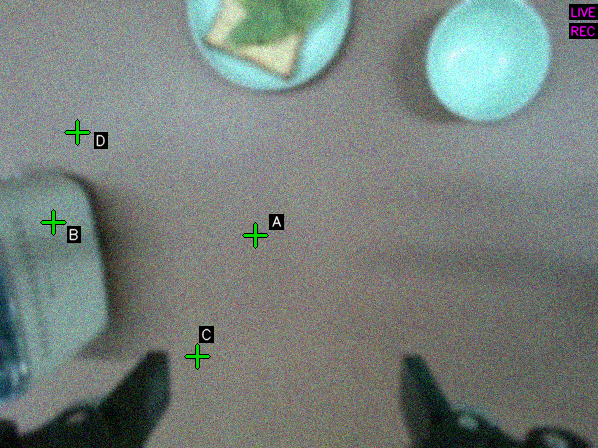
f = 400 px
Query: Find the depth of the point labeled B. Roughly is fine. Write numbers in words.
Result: forty-eight centimetres
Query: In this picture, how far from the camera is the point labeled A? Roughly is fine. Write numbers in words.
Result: fifty-six centimetres
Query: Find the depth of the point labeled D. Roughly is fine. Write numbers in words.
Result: fifty-five centimetres
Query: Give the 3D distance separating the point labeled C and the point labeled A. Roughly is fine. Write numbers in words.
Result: twenty-one centimetres
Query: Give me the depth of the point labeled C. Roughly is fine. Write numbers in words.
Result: sixty centimetres
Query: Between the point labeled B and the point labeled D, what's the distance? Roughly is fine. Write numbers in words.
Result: fourteen centimetres
